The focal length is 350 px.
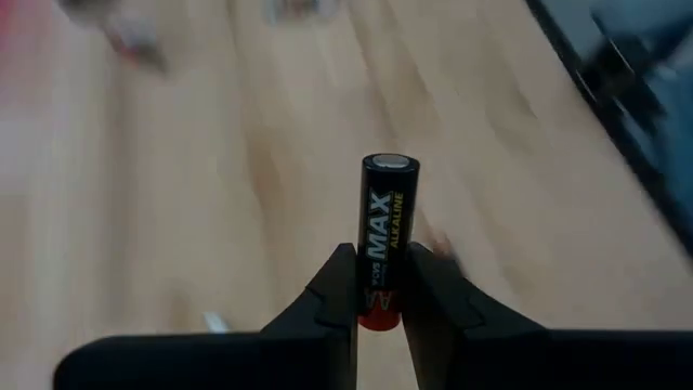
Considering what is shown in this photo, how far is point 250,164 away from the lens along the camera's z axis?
1.066 feet

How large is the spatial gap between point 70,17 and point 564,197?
55.8 centimetres

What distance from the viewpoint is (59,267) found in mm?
292

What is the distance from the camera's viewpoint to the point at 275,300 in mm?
278

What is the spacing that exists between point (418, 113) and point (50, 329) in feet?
1.188

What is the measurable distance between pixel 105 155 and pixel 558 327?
1.382 feet

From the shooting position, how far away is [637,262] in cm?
28.2

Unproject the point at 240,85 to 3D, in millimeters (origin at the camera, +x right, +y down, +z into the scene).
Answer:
(-111, -116, 359)

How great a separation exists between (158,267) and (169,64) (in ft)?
0.717

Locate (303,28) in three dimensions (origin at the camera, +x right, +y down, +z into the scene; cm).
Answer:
(-5.0, -18.7, 38.6)

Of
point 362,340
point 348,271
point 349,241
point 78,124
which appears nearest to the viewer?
point 348,271

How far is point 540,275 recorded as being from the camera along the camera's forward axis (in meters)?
0.280

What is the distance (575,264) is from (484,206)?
0.084 m

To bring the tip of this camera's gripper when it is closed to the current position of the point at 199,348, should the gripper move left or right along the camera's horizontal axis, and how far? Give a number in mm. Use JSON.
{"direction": "left", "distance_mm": 25}

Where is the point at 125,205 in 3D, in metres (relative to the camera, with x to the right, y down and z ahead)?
(-0.200, 0.006, 0.312)

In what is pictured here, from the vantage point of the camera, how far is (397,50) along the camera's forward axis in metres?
0.372

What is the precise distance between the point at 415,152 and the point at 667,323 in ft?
0.772

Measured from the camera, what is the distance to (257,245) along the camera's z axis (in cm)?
29.5

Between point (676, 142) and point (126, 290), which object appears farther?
point (676, 142)

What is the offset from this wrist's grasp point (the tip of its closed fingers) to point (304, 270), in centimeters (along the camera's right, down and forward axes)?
(-4.6, 4.0, 17.7)

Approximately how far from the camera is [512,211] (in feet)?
0.989

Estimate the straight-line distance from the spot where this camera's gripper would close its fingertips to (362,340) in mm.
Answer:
179

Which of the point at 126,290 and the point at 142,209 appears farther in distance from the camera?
the point at 142,209

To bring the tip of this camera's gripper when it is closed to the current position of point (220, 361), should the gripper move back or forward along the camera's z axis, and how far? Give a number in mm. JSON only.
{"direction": "back", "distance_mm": 74}

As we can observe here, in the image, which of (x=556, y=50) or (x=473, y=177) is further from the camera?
(x=556, y=50)

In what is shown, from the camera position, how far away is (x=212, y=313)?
0.275 metres

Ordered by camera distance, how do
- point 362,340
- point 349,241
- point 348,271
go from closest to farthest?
point 348,271
point 362,340
point 349,241
